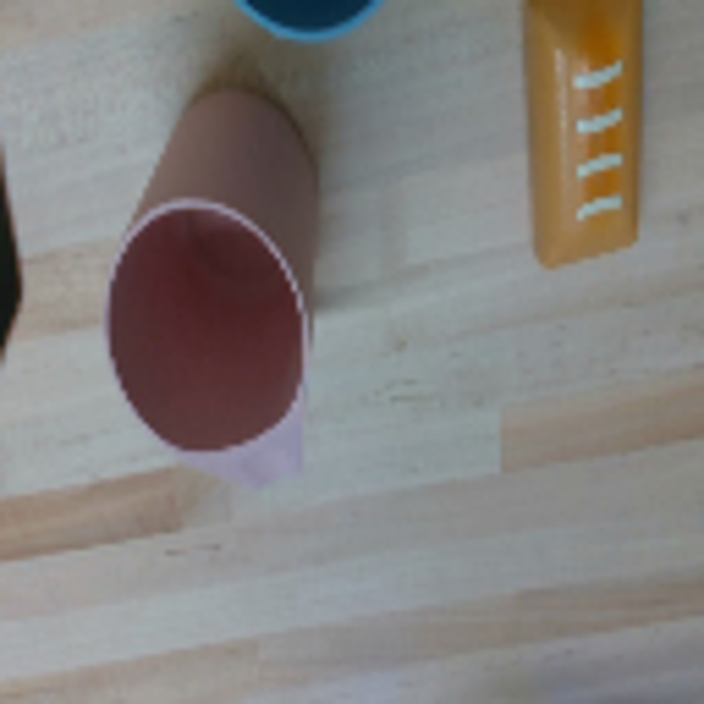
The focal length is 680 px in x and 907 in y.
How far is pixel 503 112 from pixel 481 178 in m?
0.026

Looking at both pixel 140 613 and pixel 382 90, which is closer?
pixel 382 90

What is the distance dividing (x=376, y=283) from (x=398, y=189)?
4.1 cm

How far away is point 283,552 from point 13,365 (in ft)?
0.580

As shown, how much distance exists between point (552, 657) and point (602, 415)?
0.148 m

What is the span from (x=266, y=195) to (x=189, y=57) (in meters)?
0.091

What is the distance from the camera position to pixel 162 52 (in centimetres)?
31.9

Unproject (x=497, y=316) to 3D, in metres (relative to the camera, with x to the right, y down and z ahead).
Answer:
(0.080, -0.014, 0.375)

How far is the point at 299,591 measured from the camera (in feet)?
1.454

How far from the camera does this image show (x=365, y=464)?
1.339 feet

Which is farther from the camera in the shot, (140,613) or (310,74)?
(140,613)

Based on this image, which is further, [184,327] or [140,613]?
[140,613]

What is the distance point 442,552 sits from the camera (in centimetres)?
43.5

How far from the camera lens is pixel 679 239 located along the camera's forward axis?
0.361 metres

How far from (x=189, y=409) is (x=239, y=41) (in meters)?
0.131

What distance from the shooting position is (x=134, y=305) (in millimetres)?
287

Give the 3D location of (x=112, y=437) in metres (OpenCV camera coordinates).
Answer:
(-0.139, 0.038, 0.396)

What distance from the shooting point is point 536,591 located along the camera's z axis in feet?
1.472

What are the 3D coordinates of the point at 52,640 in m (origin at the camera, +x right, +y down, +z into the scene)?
(-0.198, 0.144, 0.453)

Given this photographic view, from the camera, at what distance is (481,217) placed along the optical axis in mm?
353

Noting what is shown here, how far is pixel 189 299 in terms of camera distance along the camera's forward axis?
1.104ft
